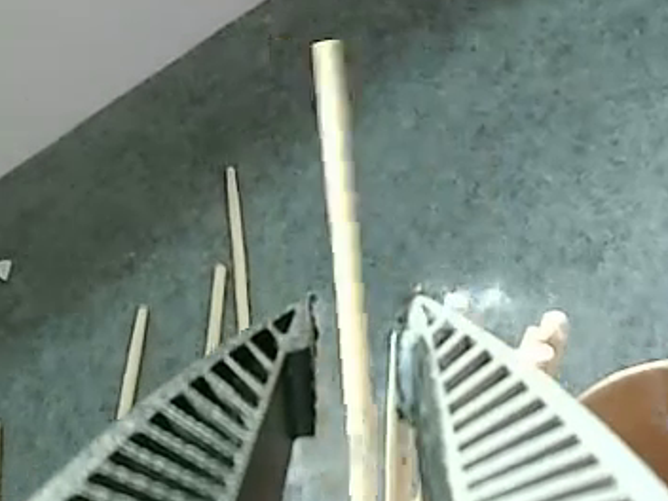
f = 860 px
Input: Tell me the distance between the camera and the spot at pixel (397, 224). A rough figure will do.
Output: 408 mm
Input: Please report the distance between the lens and the spot at pixel (298, 158). A rough figure will do.
Output: 430 mm
Input: Guess how far the spot at pixel (266, 458) is from the lens. A rough figure will do.
Output: 112 mm
Input: How far off is the spot at pixel (69, 496) from whoever took this picture? A rough figure will do.
Output: 94 mm
